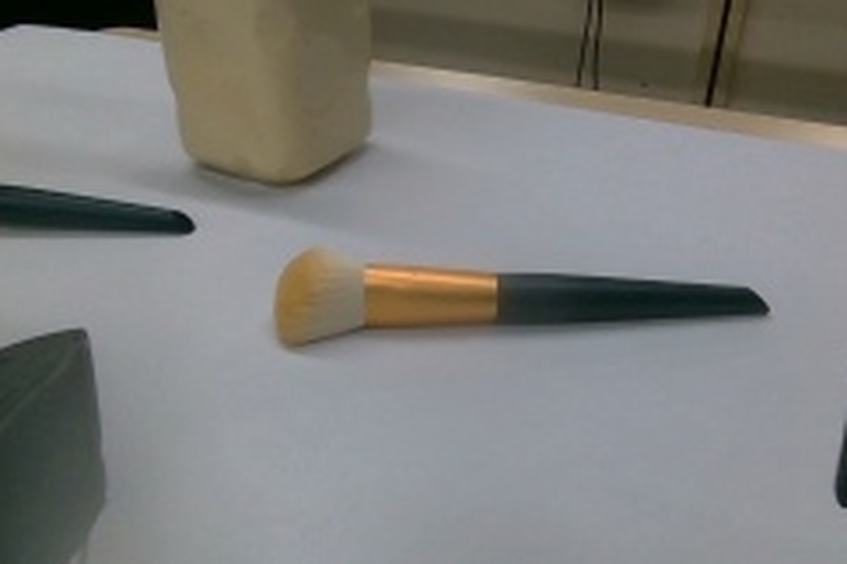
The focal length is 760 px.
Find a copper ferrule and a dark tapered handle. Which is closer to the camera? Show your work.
Copper ferrule: at (411, 296), depth ≈ 26.3 cm
Dark tapered handle: at (5, 204), depth ≈ 33.7 cm
Depths: 26.3 < 33.7
Answer: copper ferrule
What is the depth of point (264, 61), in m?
0.333
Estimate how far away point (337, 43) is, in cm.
35.5
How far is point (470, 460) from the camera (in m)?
0.216
